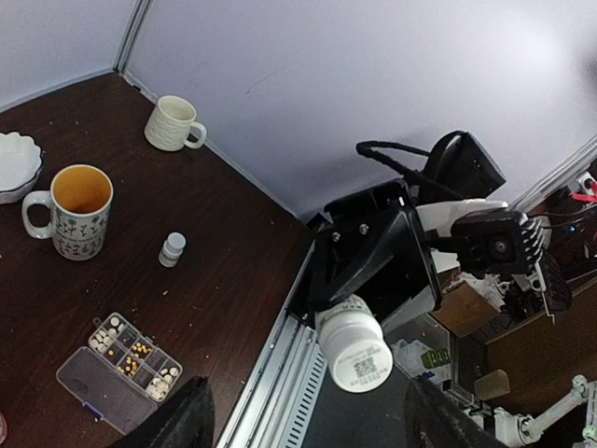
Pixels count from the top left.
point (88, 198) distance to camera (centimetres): 38.4
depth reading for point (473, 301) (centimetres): 79.5
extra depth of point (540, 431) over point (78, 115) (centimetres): 8.0
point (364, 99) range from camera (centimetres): 62.4
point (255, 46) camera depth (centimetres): 61.4
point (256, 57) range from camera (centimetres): 62.9
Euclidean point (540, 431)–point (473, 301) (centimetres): 46.2
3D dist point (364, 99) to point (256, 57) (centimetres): 26.2
